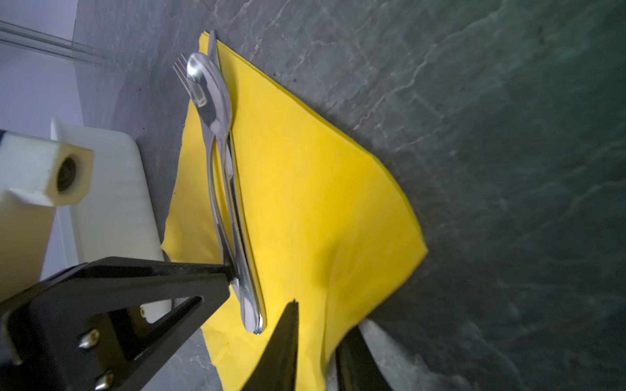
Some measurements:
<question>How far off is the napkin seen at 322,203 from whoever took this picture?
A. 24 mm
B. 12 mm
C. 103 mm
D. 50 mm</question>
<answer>C. 103 mm</answer>
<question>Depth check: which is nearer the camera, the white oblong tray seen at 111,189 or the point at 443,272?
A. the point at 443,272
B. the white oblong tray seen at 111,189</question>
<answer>A. the point at 443,272</answer>
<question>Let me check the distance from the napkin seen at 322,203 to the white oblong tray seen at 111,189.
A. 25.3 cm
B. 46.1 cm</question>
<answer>A. 25.3 cm</answer>
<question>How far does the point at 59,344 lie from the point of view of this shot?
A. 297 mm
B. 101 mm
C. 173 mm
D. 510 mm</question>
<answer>B. 101 mm</answer>
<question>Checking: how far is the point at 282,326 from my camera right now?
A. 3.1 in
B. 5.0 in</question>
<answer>A. 3.1 in</answer>
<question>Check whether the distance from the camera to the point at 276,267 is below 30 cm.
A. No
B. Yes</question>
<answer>B. Yes</answer>
